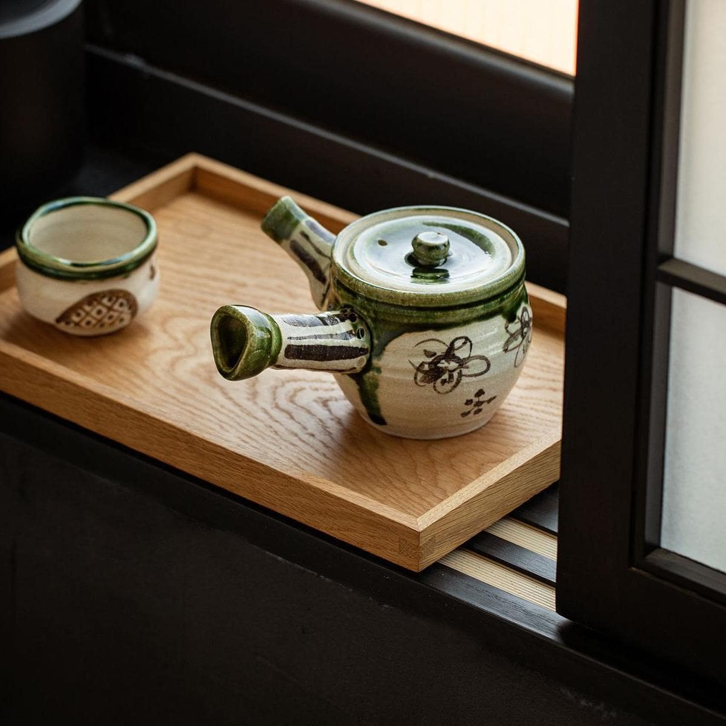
### Roughly how far is the teapot lid at pixel x=428, y=257 from the japanese kyusu teapot at pixel x=396, y=316 in the actual scene, in cm? Just the number.
4.0

### How wide should I open the fingers to get around the japanese kyusu teapot at pixel x=396, y=316, in cm? Just the number.
15.4

### How much is the width of the ceramic teacup, in cm? Just the number.
7.8

### how long is the thing, the teapot lid
Report lengths in cm. Just the number.
9.5

